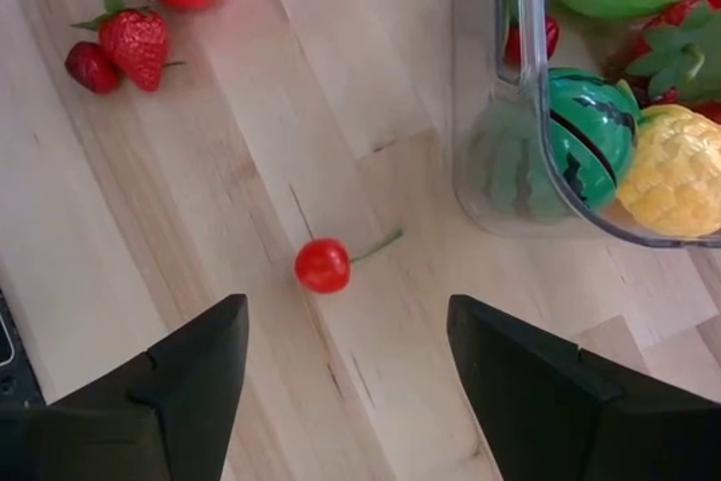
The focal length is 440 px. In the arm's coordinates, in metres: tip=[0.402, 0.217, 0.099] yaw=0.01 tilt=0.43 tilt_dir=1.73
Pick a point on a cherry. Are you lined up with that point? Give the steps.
Cherry: at (323, 265)
Spot straight below the gripper: (356, 291)
Offset right in the image ≈ -0.015 m
Offset up in the image ≈ 0.012 m
Image right, in the arm's axes = (cos(yaw), sin(yaw)) = (cos(0.01), sin(0.01)) = (1.000, 0.010)
Image up, in the arm's axes = (-sin(yaw), cos(yaw)) = (-0.010, 1.000)
Move = offset right × image right + offset up × image up = -0.015 × (1.000, 0.010) + 0.012 × (-0.010, 1.000) = (-0.015, 0.012) m
New position = tip + move = (0.402, 0.217) + (-0.015, 0.012) = (0.387, 0.229) m
Length of the move = √((-0.015)² + 0.012²) = 0.019 m
Lined up (within 0.02 m)? 0.019 < 0.02, so yes
